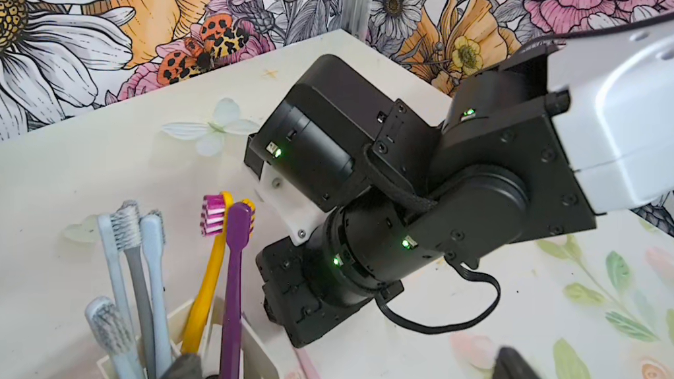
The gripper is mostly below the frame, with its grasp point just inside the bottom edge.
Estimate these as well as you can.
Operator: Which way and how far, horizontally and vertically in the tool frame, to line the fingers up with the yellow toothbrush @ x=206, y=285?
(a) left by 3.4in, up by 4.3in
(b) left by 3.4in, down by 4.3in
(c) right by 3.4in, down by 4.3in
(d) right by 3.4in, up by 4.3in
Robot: (b)
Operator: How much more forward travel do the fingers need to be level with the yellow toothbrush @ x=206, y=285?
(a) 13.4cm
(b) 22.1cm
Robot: (a)
